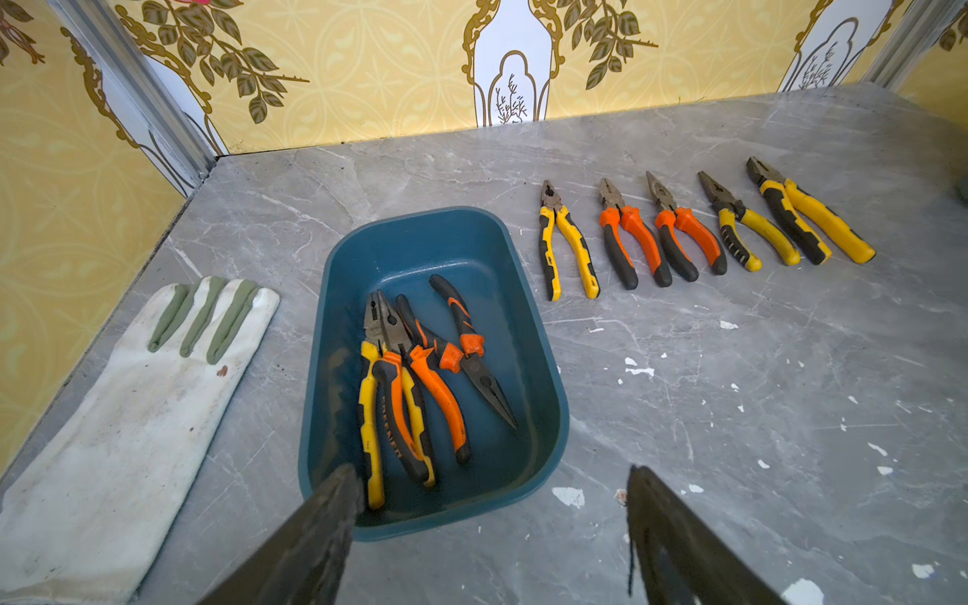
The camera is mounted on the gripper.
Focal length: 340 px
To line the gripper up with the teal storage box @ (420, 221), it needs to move 0.064 metres left.
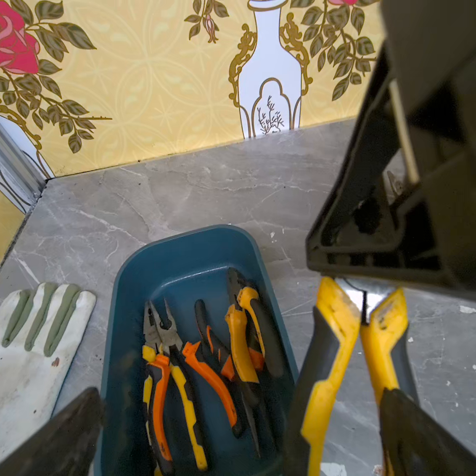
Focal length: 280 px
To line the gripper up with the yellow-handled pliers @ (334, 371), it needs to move 0.033 metres right.
